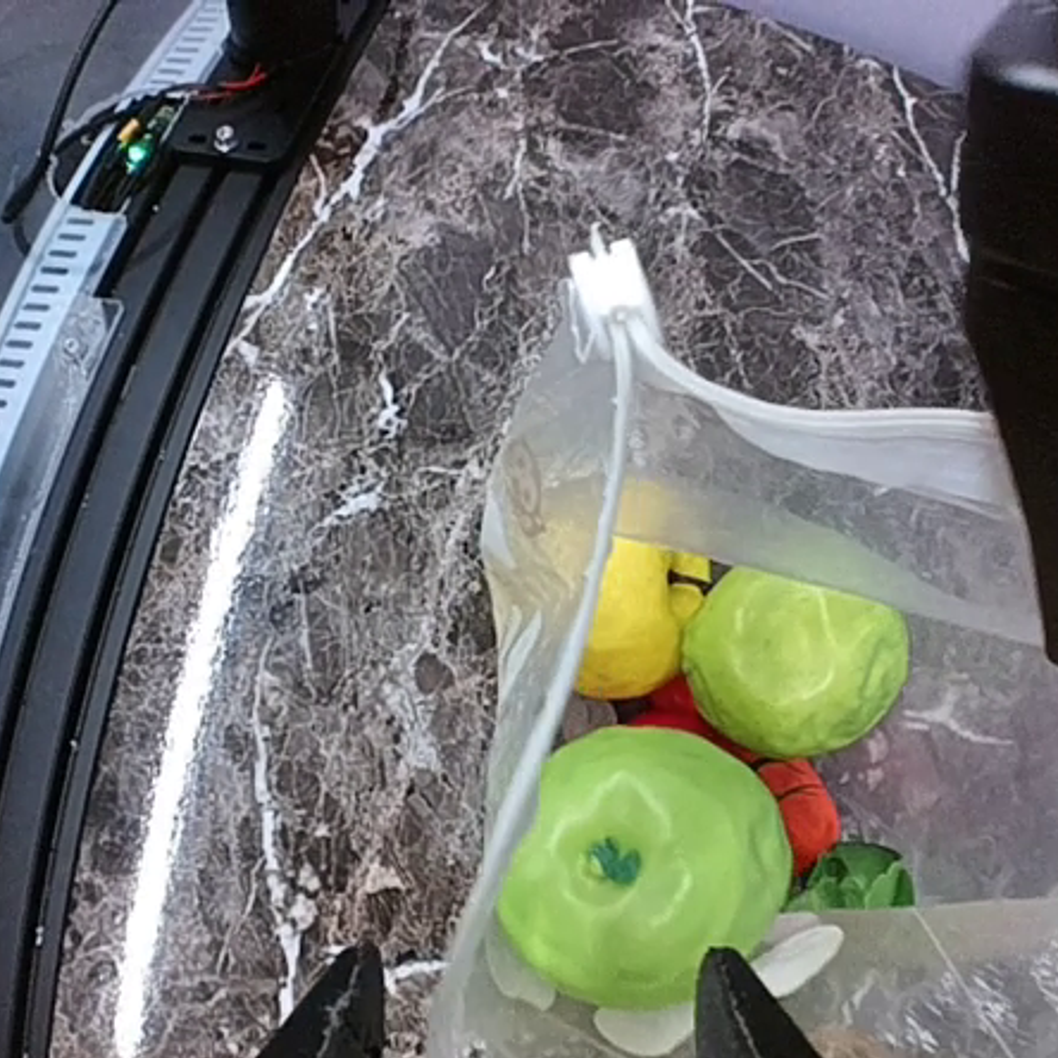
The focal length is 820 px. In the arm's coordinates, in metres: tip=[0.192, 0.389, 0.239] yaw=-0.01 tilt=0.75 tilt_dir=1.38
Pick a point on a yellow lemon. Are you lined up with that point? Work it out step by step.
Yellow lemon: at (632, 656)
Going straight down, the gripper lands at: (451, 864)
Error right in the image ≈ 0.046 m
Error up in the image ≈ 0.066 m
Image right, in the arm's axes = (cos(yaw), sin(yaw)) = (cos(-0.01), sin(-0.01)) = (1.000, -0.010)
Image up, in the arm's axes = (-sin(yaw), cos(yaw)) = (0.010, 1.000)
Move = error right × image right + error up × image up = 0.046 × (1.000, -0.010) + 0.066 × (0.010, 1.000) = (0.047, 0.066) m
New position = tip + move = (0.192, 0.389) + (0.047, 0.066) = (0.239, 0.455) m
Length of the move = √(0.047² + 0.066²) = 0.081 m
Lined up (within 0.02 m)? 0.081 ≥ 0.02, so no
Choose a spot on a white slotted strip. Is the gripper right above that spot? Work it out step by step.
White slotted strip: at (75, 237)
Going straight down, the gripper lands at: (451, 864)
Error right in the image ≈ -0.209 m
Error up in the image ≈ 0.291 m
Image right, in the arm's axes = (cos(yaw), sin(yaw)) = (cos(-0.01), sin(-0.01)) = (1.000, -0.010)
Image up, in the arm's axes = (-sin(yaw), cos(yaw)) = (0.010, 1.000)
Move = error right × image right + error up × image up = -0.209 × (1.000, -0.010) + 0.291 × (0.010, 1.000) = (-0.206, 0.293) m
New position = tip + move = (0.192, 0.389) + (-0.206, 0.293) = (-0.014, 0.682) m
Length of the move = √((-0.206)² + 0.293²) = 0.358 m
Lined up (within 0.02 m)? 0.358 ≥ 0.02, so no
